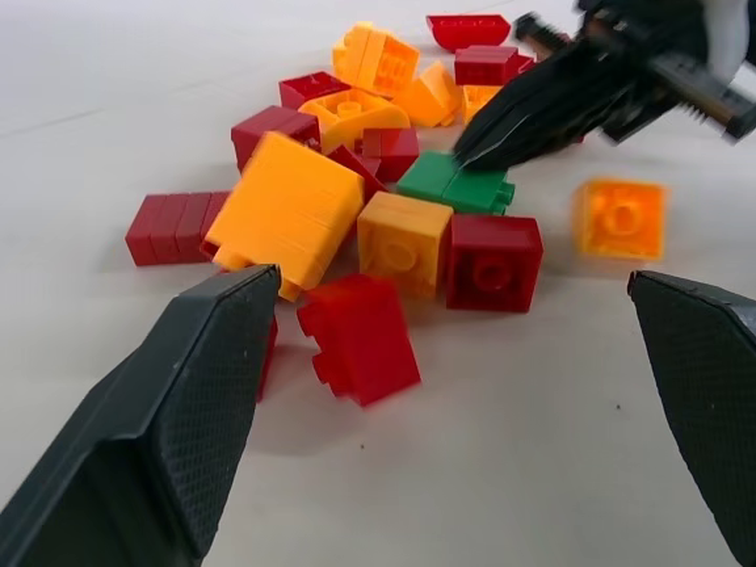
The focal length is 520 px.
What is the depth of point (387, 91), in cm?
27.8
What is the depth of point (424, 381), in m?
0.17
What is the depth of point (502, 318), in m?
0.19
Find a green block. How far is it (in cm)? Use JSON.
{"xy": [457, 184], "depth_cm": 20.2}
